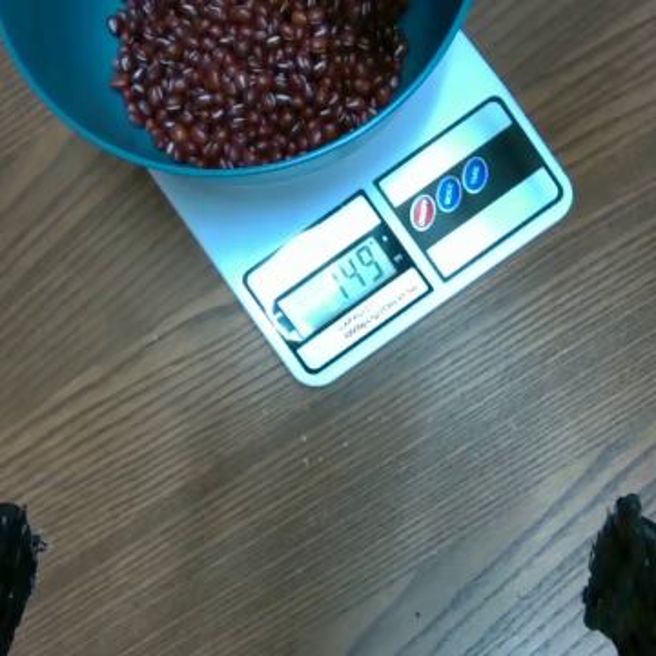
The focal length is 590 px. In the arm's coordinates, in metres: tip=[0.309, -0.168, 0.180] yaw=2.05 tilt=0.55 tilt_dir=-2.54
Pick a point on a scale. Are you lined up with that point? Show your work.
Scale: at (469, 164)
Where the gripper would land: (349, 435)
Error right in the picture ≈ 0.053 m
Error up in the picture ≈ 0.122 m
Picture right, in the arm's axes = (cos(yaw), sin(yaw)) = (cos(2.05), sin(2.05)) = (-0.461, 0.887)
Picture up, in the arm's axes = (-sin(yaw), cos(yaw)) = (-0.887, -0.461)
Move = error right · picture right + error up · picture up = 0.053 · (-0.461, 0.887) + 0.122 · (-0.887, -0.461) = (-0.133, -0.009) m
Goal = tip + move = (0.309, -0.168) + (-0.133, -0.009) = (0.176, -0.177) m
Length of the move = √((-0.133)² + (-0.009)²) = 0.133 m
Lined up (within 0.02 m)? 0.133 ≥ 0.02, so no
